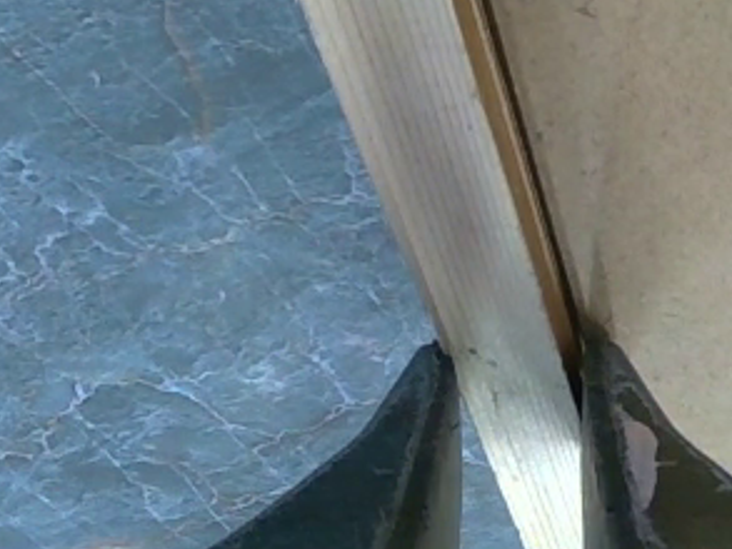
measured depth of the spot at pixel x=333, y=507:
3.6 in.
the spot at pixel x=578, y=163 z-depth:
5.3 in.
camera-to-spot at pixel x=11, y=507 distance:
8.6 in.
camera depth of the spot at pixel x=326, y=492:
3.7 in.
the spot at pixel x=535, y=13 camera distance:
4.8 in.
